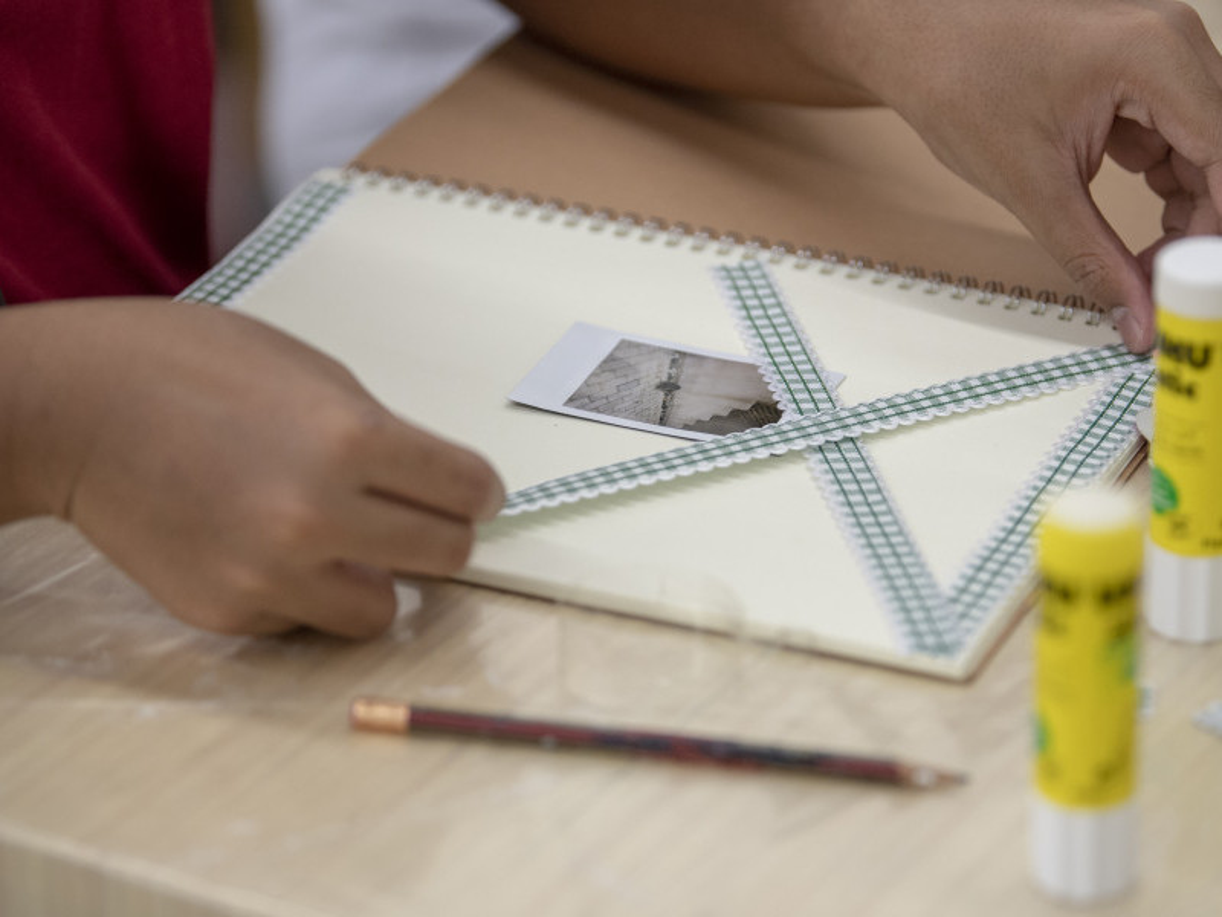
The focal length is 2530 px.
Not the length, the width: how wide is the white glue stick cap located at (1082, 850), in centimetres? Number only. 2.4
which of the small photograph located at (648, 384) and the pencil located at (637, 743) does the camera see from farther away small photograph
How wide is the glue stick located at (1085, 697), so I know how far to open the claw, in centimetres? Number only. 2.1
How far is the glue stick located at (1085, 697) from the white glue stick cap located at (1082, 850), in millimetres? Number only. 40
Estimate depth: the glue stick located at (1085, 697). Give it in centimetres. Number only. 53.5
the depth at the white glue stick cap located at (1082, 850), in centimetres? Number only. 55.4
